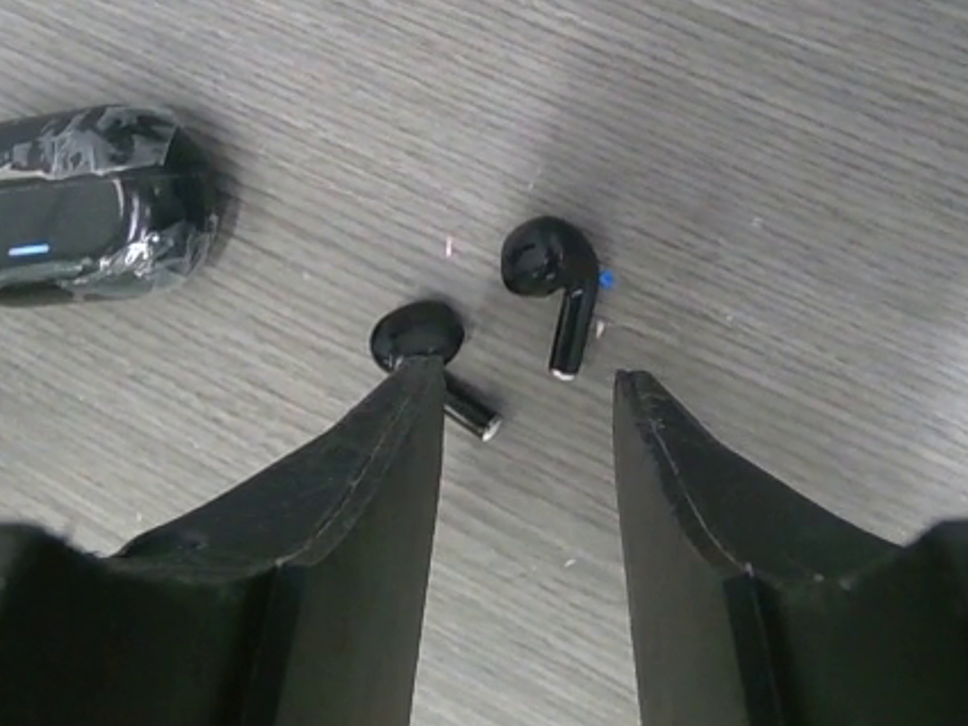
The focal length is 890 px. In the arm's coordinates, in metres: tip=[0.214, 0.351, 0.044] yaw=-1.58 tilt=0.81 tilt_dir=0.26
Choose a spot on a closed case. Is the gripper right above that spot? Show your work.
Closed case: at (55, 210)
Where the gripper would land: (559, 369)
Error right in the image ≈ -0.094 m
Error up in the image ≈ 0.030 m
Image right, in the arm's axes = (cos(yaw), sin(yaw)) = (cos(-1.58), sin(-1.58)) = (-0.009, -1.000)
Image up, in the arm's axes = (-sin(yaw), cos(yaw)) = (1.000, -0.009)
Move = error right · image right + error up · image up = -0.094 · (-0.009, -1.000) + 0.030 · (1.000, -0.009) = (0.031, 0.094) m
Goal = tip + move = (0.214, 0.351) + (0.031, 0.094) = (0.245, 0.445) m
Length of the move = √(0.031² + 0.094²) = 0.099 m
Lined up (within 0.02 m)? 0.099 ≥ 0.02, so no
